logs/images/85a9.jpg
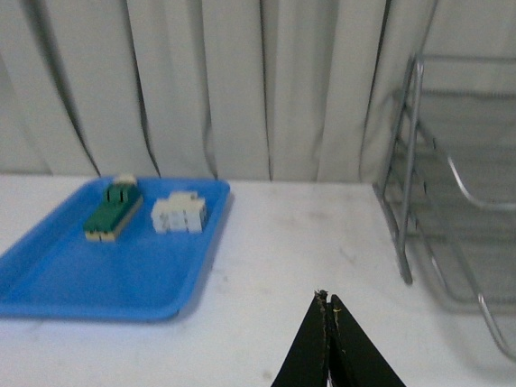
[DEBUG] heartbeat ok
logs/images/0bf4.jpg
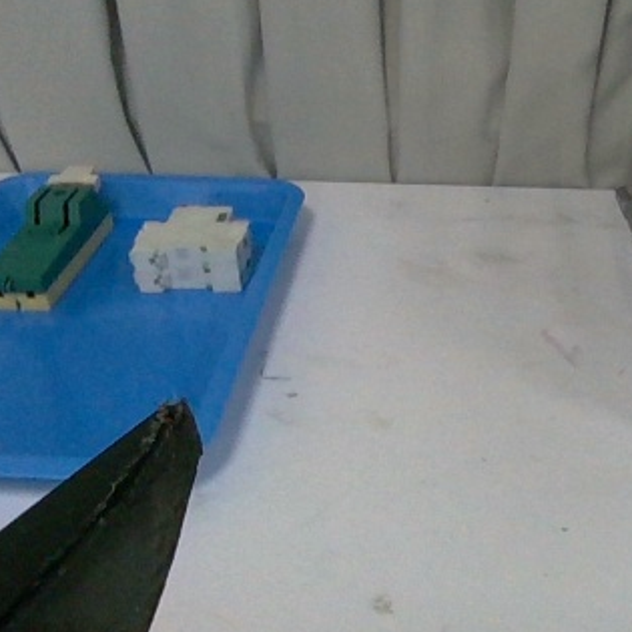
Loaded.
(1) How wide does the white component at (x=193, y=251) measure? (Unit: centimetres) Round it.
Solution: 8
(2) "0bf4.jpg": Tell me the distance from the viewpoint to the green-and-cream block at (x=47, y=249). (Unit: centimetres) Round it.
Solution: 58
